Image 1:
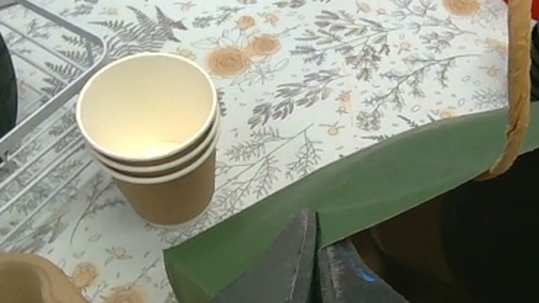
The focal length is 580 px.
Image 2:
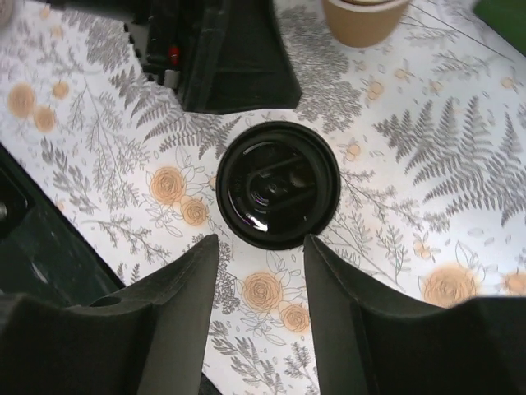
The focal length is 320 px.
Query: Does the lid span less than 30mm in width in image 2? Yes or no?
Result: No.
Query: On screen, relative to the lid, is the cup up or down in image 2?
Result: Up.
